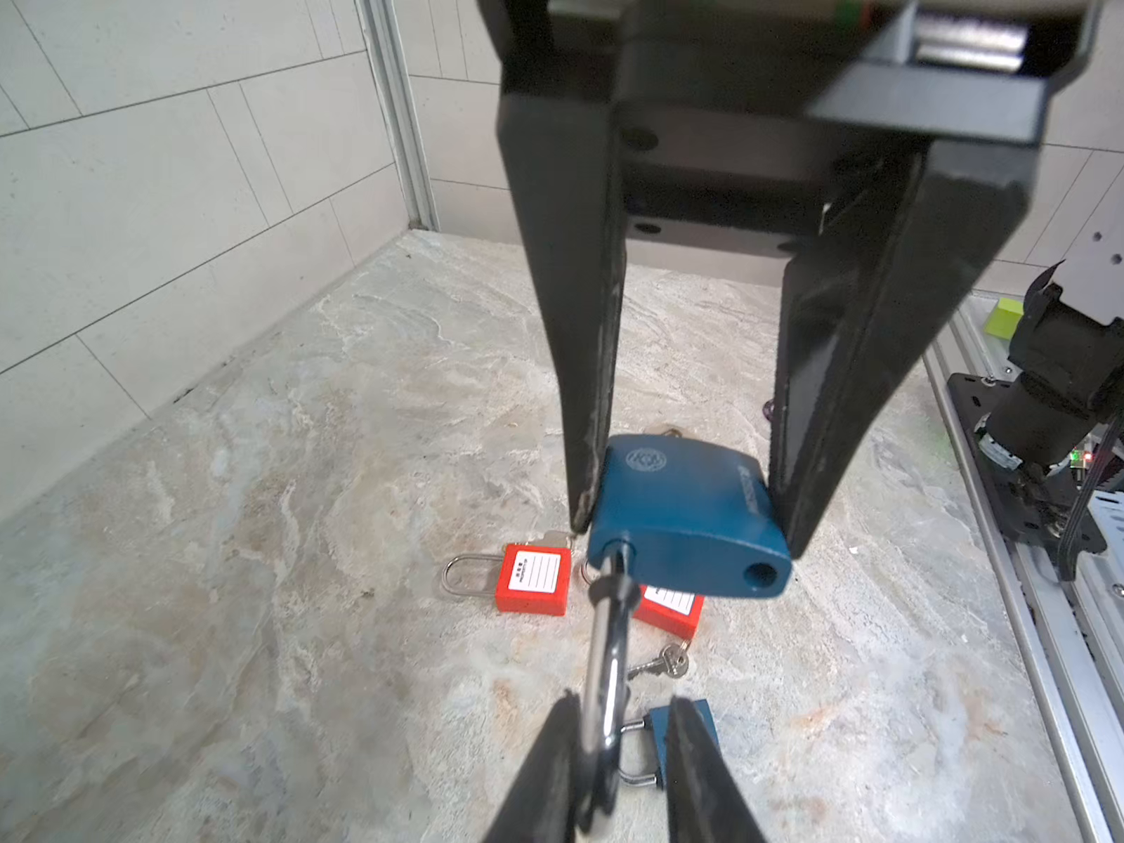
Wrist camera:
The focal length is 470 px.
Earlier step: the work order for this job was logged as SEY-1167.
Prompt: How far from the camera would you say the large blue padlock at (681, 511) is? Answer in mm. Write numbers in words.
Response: one hundred millimetres

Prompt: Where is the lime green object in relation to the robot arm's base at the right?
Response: The lime green object is behind the robot arm's base, near the wall.

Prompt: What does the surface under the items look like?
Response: Grey and beige, marbled like stone

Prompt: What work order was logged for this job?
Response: SEY-1167

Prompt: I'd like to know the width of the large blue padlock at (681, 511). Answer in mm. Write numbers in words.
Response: forty millimetres

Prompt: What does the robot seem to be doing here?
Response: Handling a padlock by its shackle and body

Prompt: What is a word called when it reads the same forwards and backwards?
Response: A word that reads the same in both directions is called a palindrome.

